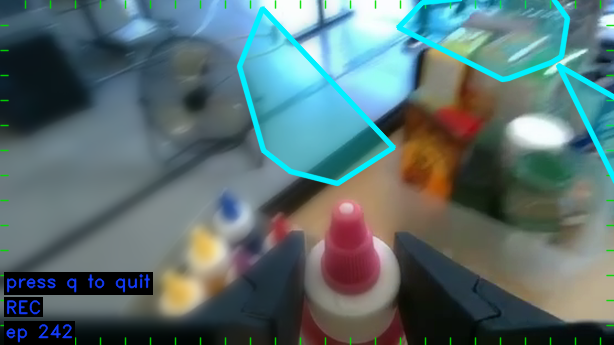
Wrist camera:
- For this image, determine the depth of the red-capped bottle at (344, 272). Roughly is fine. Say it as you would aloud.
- Nine centimetres
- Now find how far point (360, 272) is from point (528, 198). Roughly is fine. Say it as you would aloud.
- Twenty-three centimetres
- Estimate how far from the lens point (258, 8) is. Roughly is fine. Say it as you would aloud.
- Three hundred thirty-three centimetres
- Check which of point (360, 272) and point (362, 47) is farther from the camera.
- Point (362, 47)
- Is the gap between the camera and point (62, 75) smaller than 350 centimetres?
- Yes
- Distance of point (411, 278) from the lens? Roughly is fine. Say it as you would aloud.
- Eight centimetres
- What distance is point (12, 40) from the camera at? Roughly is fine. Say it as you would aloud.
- Two hundred five centimetres
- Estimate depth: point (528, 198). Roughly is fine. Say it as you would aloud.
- Twenty-six centimetres
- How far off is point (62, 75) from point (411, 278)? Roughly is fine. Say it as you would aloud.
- Two hundred seventy-three centimetres
